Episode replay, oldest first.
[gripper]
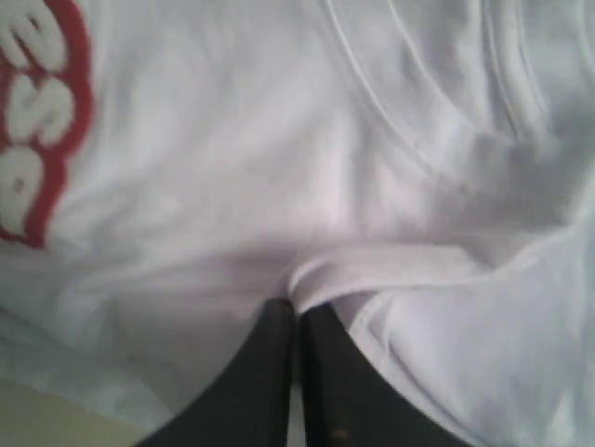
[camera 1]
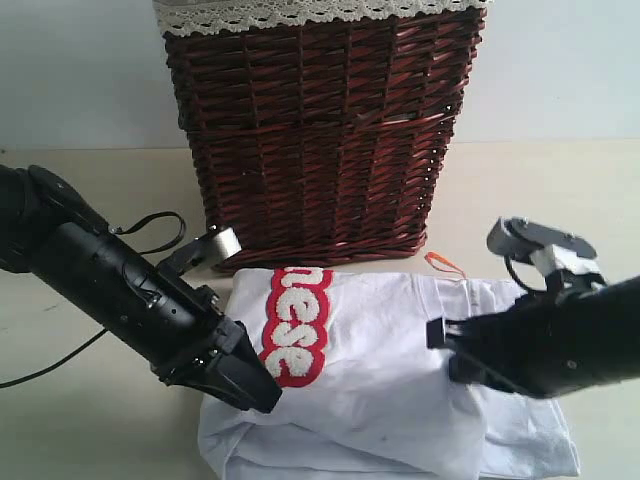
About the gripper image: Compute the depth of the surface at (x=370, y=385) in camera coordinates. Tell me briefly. The surface at (x=370, y=385) sits about 7.8 cm away.
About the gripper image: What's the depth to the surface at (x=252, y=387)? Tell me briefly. It's about 7.6 cm away.
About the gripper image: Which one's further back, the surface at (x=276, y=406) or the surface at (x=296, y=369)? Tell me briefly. The surface at (x=296, y=369) is further.
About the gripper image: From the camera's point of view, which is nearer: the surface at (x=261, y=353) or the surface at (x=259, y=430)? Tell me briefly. The surface at (x=259, y=430), I think.
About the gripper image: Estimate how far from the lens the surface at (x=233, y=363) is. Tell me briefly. Looks like 8.5 cm.
